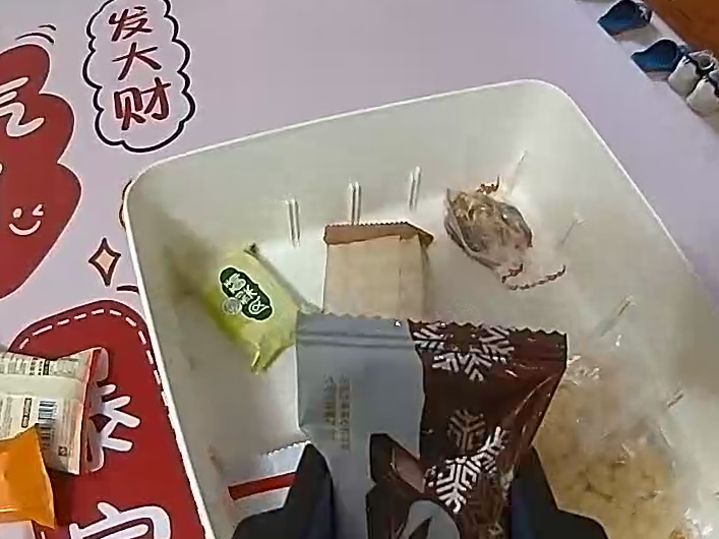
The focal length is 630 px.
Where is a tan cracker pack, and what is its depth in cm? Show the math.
Location: (372, 267)
Endpoints: (325, 269), (430, 270)
Apparent size = sqrt((430 - 325)^2 + (270 - 269)^2) = 105 px
True size ≈ 5.8 cm
Distance = focal length * true size / apparent size = 630 * 5.8 / 105 = 34.8 cm
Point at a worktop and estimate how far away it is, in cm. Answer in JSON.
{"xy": [414, 23], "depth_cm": 48.8}
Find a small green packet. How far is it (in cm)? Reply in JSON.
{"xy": [250, 304], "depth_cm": 32.2}
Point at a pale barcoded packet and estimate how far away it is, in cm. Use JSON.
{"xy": [28, 404], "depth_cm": 28.1}
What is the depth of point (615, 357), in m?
0.34
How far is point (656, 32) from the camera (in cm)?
180.4
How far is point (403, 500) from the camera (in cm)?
10.9
